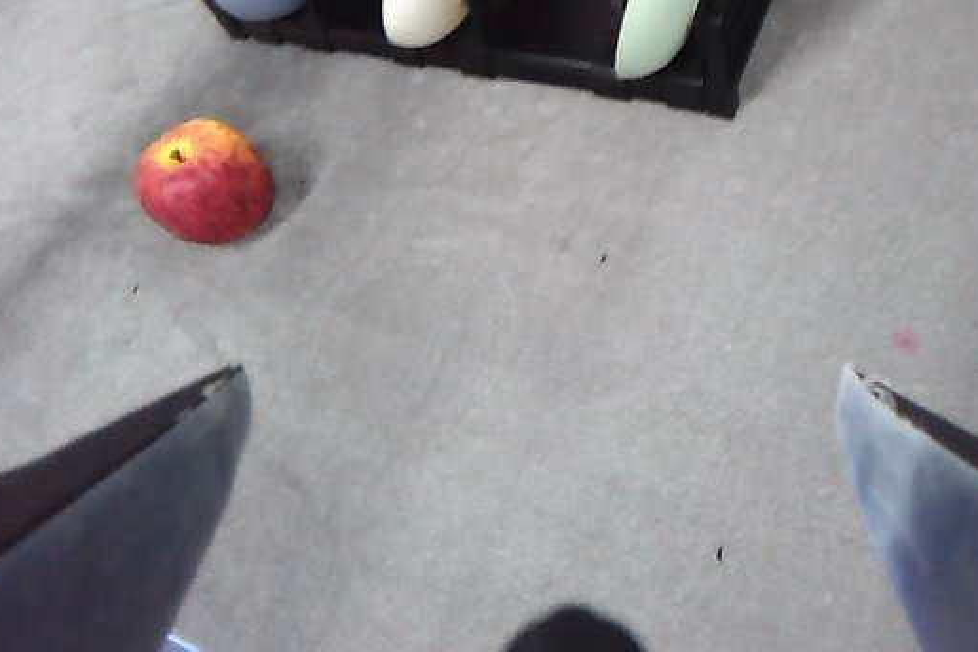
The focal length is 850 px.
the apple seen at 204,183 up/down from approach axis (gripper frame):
Down by 9 centimeters.
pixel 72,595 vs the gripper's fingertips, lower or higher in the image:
Lower.
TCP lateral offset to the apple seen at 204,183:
Left by 21 centimeters.
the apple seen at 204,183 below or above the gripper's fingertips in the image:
Above.
